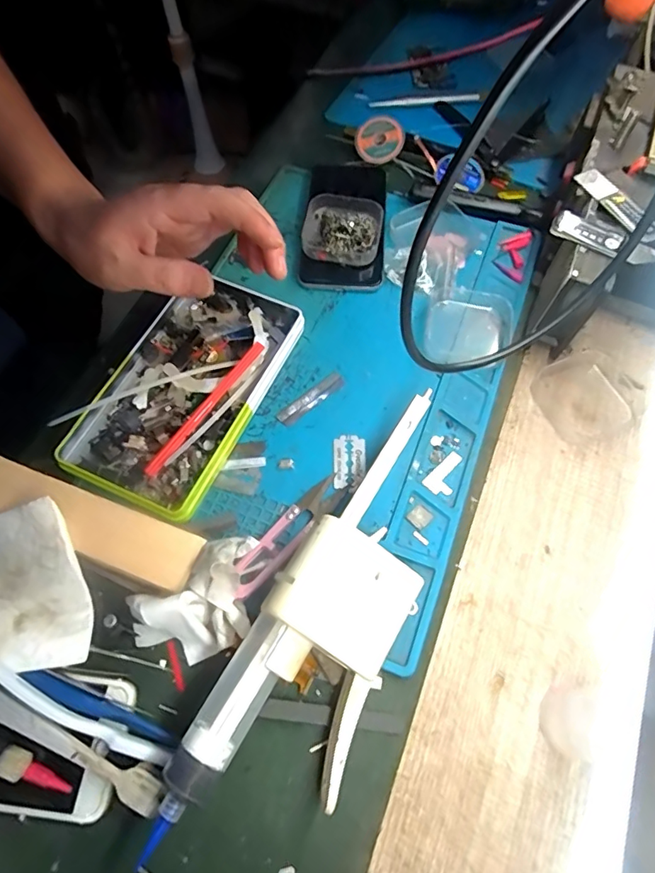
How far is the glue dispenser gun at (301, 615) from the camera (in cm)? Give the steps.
Opposite edges: (421, 394), (145, 872)
Real size ~ 30.5 cm
Apparent size = sqrt((421 - 145)**2 + (872 - 394)**2) = 552 px
Focal length ~ 500 px
Depth = focal length * real size / apparent size = 500 * 30.5 / 552 = 27.6 cm
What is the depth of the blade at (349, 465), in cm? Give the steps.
Opposite edges: (351, 434), (351, 490)
Real size ~ 3.8 cm
Apparent size = 490 - 434 = 56 px
Depth = focal length * real size / apparent size = 500 * 3.8 / 56 = 33.9 cm
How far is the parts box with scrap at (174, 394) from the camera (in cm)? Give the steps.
Opposite edges: (235, 284), (110, 494)
Real size ~ 17.5 cm
Apparent size = sqrt((235 - 110)**2 + (494 - 284)**2) = 244 px
Depth = focal length * real size / apparent size = 500 * 17.5 / 244 = 35.9 cm
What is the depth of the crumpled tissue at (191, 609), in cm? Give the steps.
Opposite edges: (133, 628), (256, 543)
Real size ~ 8.5 cm
Apparent size = sqrt((256 - 133)**2 + (628 - 543)**2) = 150 px
Depth = focal length * real size / apparent size = 500 * 8.5 / 150 = 28.3 cm
